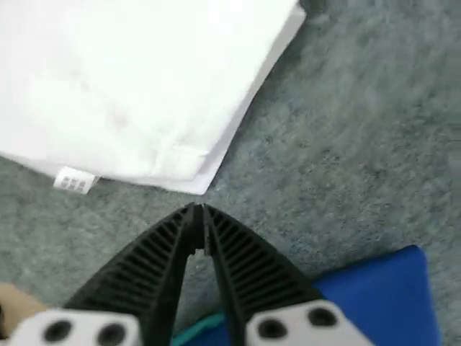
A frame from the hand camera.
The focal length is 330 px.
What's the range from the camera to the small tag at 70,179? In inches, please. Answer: 6.0 in
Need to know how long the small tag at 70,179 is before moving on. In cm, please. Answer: 1.6 cm
